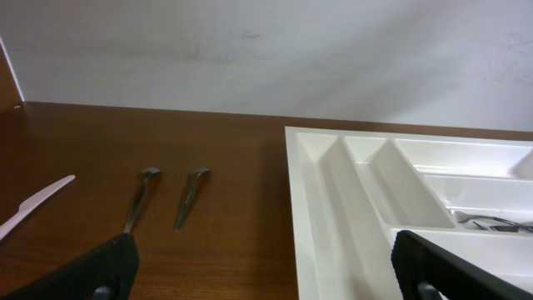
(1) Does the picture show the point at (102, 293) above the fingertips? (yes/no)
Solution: No.
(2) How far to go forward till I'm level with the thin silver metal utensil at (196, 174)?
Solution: Looks like 285 mm.
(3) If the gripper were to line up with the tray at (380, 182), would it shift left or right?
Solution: My answer: right.
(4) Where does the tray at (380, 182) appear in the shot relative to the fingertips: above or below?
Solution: In the shot, the tray at (380, 182) is above the fingertips.
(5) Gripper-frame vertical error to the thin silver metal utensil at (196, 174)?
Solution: Move 143 mm down.
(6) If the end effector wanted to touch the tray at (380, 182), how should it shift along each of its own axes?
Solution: Shift 179 mm right, 163 mm down and 293 mm forward.
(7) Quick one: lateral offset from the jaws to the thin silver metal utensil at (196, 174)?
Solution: 108 mm left, approximately.
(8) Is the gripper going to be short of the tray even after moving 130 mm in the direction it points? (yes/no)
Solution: yes
